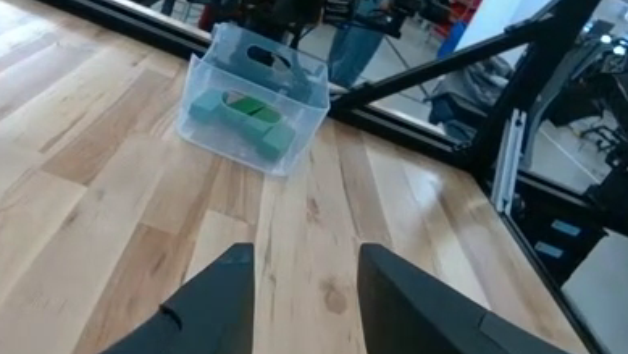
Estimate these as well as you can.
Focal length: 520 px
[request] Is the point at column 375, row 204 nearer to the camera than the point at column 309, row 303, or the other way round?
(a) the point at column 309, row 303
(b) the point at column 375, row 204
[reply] a
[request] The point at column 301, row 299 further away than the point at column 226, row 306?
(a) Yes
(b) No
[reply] a
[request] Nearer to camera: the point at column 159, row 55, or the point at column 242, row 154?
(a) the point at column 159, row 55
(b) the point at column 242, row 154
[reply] b
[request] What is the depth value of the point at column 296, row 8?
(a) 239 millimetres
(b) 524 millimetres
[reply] b
